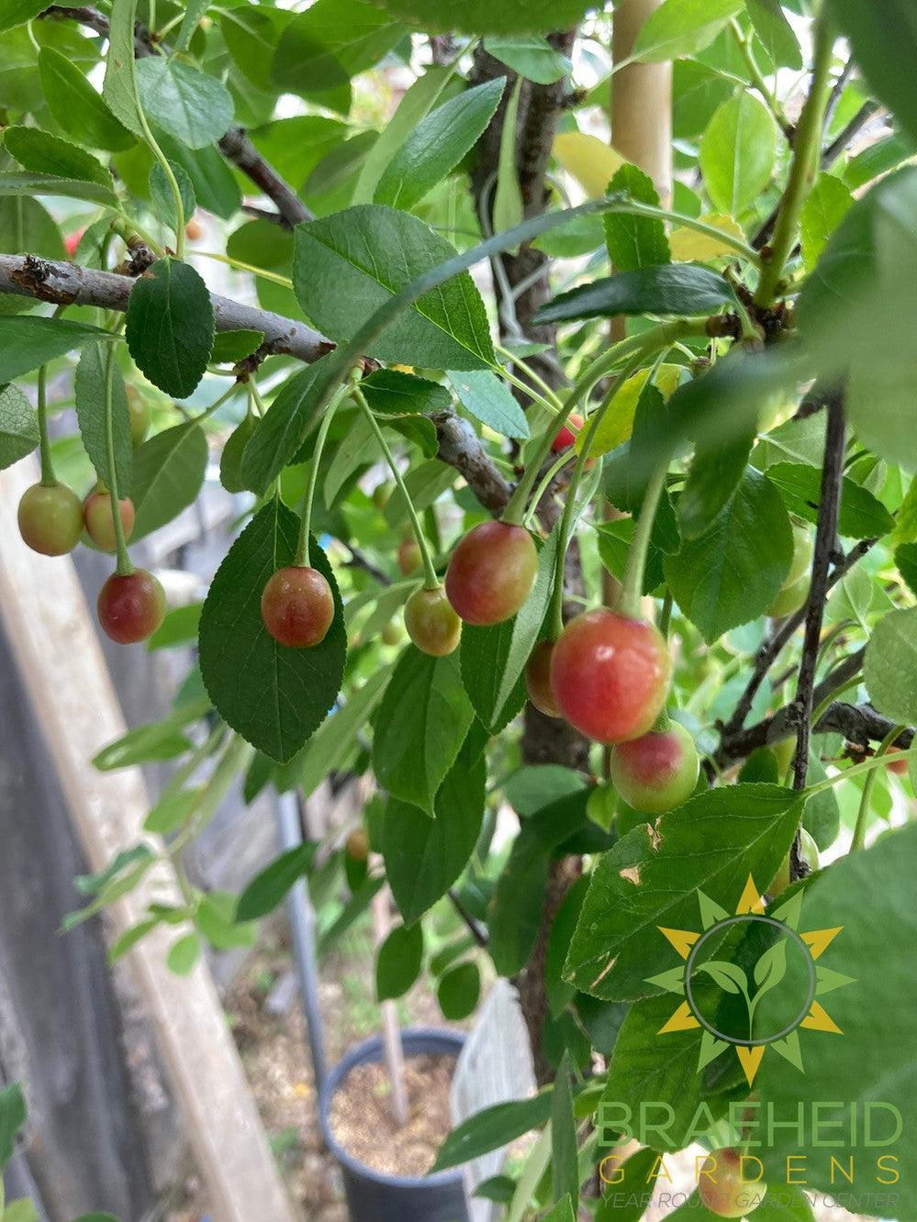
### Tell me how wide the cherry at <610, 674> is. (in cm) Leave out the unit.
1.8

### Let me know the length of the green leaf at <268, 665>. (in cm) Leave out the unit.
4.8

### How wide is the green leaf at <268, 665>, for grasping purposes (cm)? Leave out the unit.
2.8

### how big is the cherry stem at <400, 483> lengthwise
(in cm) Leave out the unit.
4.4

### Using depth, how far is the green leaf at <268, 665> from the cherry at <610, 674> (cm)? Leave out the unit.
8.1

